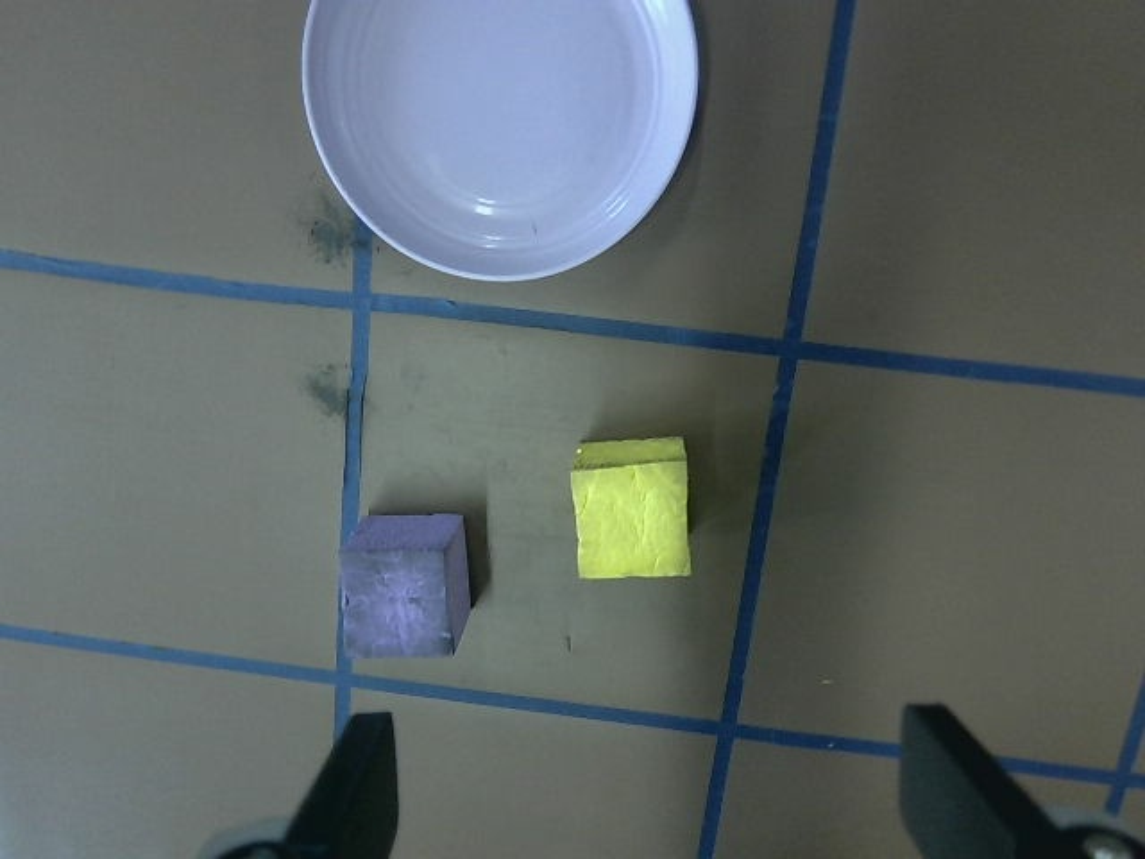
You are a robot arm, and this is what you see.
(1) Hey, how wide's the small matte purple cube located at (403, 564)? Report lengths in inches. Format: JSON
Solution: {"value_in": 2.6}
